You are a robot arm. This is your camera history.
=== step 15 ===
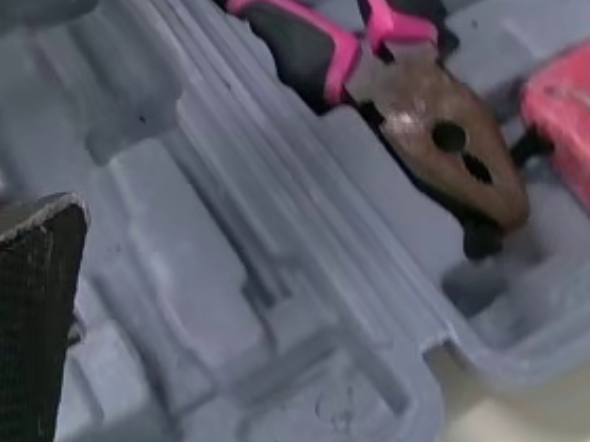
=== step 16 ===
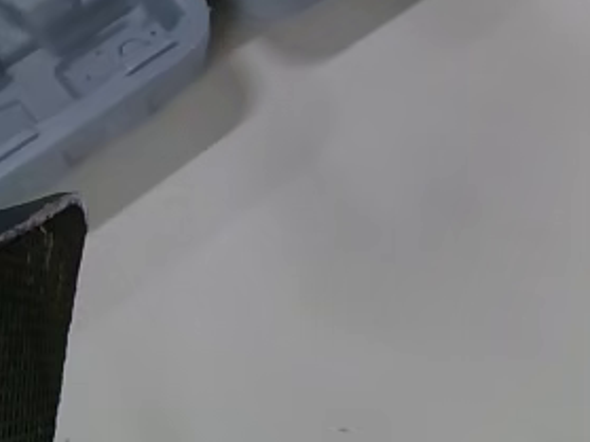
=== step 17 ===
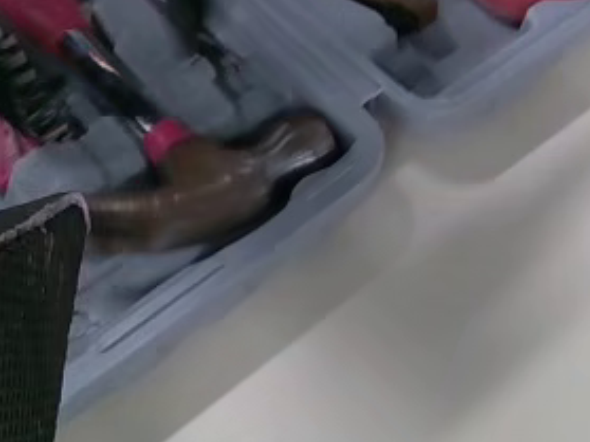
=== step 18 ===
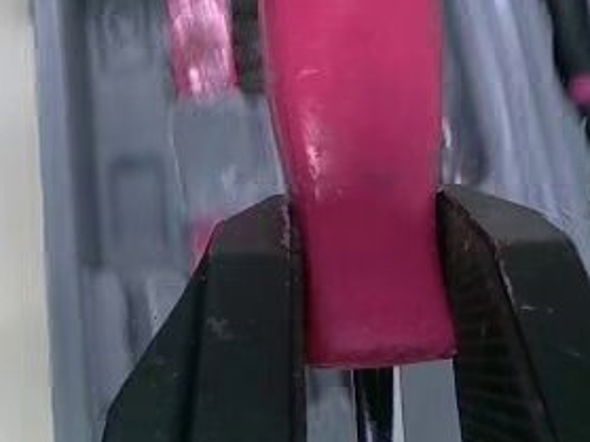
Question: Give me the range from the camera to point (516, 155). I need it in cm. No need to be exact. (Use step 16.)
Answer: 22 centimeters

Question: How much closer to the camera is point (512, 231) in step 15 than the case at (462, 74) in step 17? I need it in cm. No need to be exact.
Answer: 3 centimeters

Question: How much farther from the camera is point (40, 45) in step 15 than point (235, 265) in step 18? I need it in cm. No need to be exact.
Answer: 16 centimeters

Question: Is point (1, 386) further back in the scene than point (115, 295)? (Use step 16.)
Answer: nope

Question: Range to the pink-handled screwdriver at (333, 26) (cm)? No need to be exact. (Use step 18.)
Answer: 9 centimeters

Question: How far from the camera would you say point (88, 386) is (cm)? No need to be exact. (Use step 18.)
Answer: 19 centimeters

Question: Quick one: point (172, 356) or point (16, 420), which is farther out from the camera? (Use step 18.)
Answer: point (16, 420)

